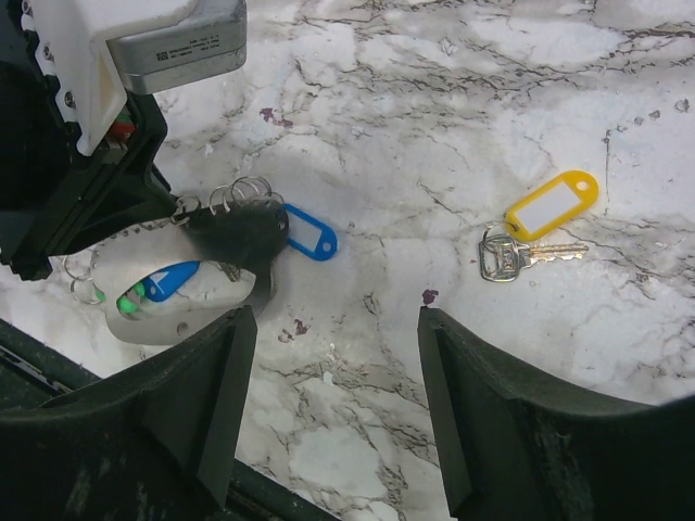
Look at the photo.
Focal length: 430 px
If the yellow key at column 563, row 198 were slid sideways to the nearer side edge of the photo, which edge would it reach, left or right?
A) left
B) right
B)

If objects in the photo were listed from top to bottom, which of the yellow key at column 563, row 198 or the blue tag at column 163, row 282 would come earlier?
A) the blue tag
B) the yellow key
B)

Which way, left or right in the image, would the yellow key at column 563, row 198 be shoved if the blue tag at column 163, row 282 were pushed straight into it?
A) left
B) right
B)

